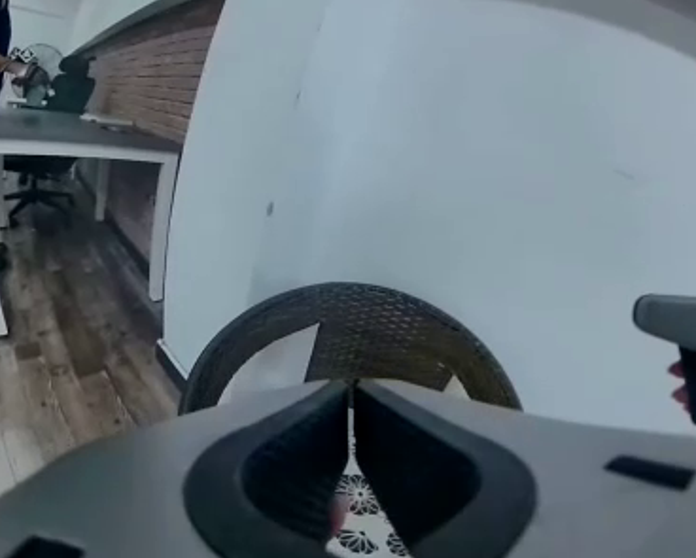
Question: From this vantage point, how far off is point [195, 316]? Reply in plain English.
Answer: About 781 mm.

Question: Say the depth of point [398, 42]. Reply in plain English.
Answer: Roughly 506 mm.

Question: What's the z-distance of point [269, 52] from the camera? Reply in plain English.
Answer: It's roughly 471 mm from the lens.

